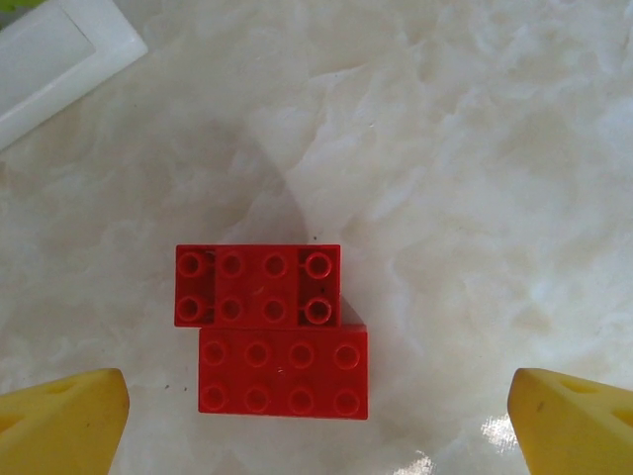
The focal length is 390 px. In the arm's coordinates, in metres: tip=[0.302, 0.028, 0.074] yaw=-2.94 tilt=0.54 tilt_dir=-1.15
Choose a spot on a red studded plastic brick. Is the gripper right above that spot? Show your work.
Red studded plastic brick: at (300, 373)
Going straight down, the gripper lands at: (335, 349)
Gap right in the image ≈ -0.013 m
Gap up in the image ≈ -0.009 m
Image right, in the arm's axes = (cos(yaw), sin(yaw)) = (cos(-2.94), sin(-2.94)) = (-0.980, -0.200)
Image up, in the arm's axes = (-sin(yaw), cos(yaw)) = (0.200, -0.980)
Move = gap right × image right + gap up × image up = -0.013 × (-0.980, -0.200) + (-0.009) × (0.200, -0.980) = (0.011, 0.011) m
New position = tip + move = (0.302, 0.028) + (0.011, 0.011) = (0.313, 0.039) m
Length of the move = √(0.011² + 0.011²) = 0.016 m
Lined up (within 0.02 m)? 0.016 < 0.02, so yes
